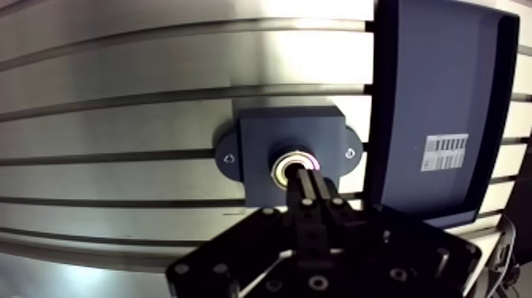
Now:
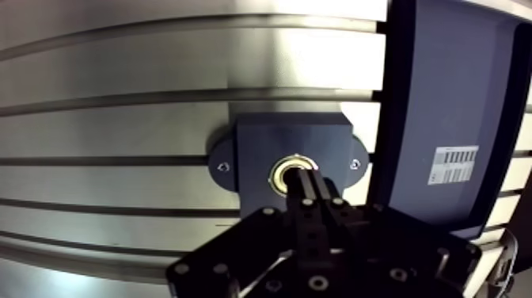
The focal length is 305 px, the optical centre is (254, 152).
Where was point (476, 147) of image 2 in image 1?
[466, 135]
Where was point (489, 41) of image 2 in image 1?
[474, 34]
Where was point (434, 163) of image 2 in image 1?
[425, 151]
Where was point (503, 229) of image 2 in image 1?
[499, 215]
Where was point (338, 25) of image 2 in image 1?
[329, 26]
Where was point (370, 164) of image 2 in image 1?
[364, 153]
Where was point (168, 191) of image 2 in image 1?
[178, 183]
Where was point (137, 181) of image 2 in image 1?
[149, 175]
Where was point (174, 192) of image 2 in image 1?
[184, 184]
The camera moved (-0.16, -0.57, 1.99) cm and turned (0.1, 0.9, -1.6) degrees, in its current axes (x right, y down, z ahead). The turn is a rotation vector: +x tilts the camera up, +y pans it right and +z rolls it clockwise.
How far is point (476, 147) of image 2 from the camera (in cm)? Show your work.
In image 1: (466, 135)
Lens distortion: too large to triangulate
Depth by eye ~ 21.6 cm
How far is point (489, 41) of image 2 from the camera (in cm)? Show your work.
In image 1: (474, 34)
Lens distortion: too large to triangulate
Depth by eye ~ 17.4 cm
